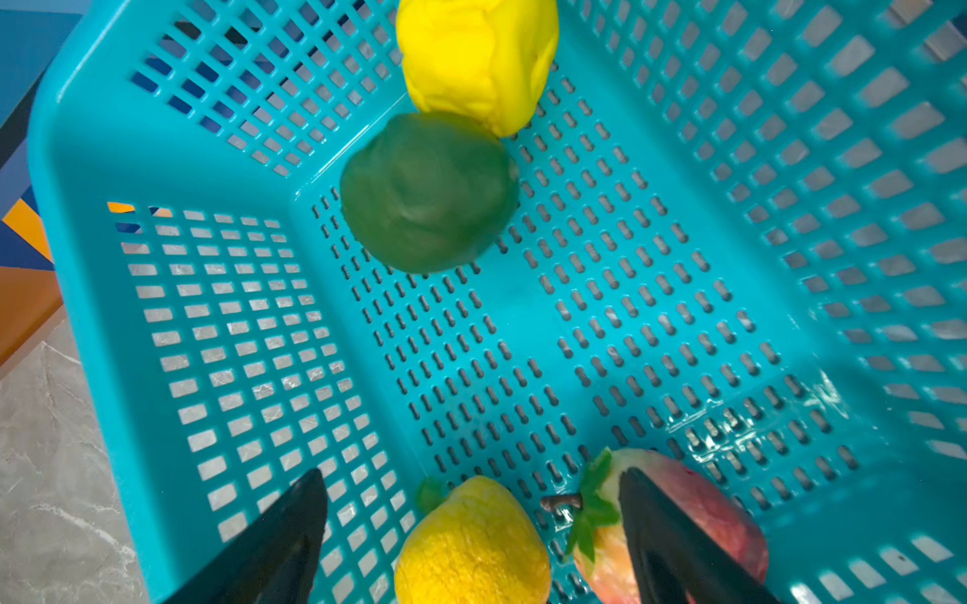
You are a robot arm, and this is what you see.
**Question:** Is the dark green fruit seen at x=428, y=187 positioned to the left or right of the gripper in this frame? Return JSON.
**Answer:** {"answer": "left"}

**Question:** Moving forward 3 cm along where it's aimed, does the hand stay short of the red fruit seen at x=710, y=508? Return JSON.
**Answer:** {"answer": false}

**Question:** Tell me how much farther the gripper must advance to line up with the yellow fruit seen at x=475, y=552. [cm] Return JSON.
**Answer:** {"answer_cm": 1.0}

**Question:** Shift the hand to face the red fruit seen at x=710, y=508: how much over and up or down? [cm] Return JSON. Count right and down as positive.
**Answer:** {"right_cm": 8.3, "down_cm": 2.8}

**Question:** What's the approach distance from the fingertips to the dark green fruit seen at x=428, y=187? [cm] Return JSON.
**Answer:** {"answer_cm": 6.5}

